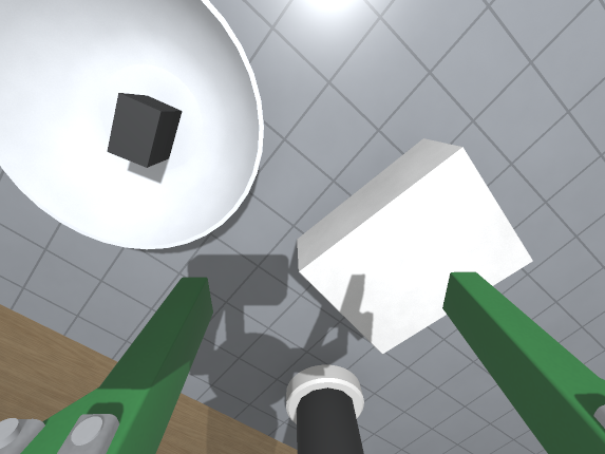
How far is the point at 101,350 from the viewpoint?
306mm

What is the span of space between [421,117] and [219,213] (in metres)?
0.177

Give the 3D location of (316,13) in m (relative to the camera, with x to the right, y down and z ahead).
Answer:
(0.010, -0.150, 0.197)

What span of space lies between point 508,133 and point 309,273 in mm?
200

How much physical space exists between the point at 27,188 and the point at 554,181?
416 mm

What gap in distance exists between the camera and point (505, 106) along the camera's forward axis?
0.226 m

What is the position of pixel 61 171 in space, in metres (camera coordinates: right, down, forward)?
(-0.179, -0.042, 0.208)

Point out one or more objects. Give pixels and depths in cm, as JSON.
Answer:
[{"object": "box", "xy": [409, 243], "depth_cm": 20.4}, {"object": "bowl", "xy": [70, 84], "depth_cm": 19.9}, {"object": "block", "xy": [143, 129], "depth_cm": 18.2}]

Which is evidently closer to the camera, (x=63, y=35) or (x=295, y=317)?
(x=63, y=35)

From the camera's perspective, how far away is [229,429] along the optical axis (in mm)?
1495

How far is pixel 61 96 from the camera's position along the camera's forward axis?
19.9cm

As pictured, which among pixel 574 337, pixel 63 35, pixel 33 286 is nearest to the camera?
pixel 63 35

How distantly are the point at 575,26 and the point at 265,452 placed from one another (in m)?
1.999

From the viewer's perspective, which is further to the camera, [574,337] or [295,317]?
[574,337]

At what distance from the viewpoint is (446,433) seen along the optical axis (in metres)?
0.383

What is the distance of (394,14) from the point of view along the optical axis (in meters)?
0.199

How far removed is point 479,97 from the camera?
22.3 centimetres

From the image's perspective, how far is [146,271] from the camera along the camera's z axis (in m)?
0.271
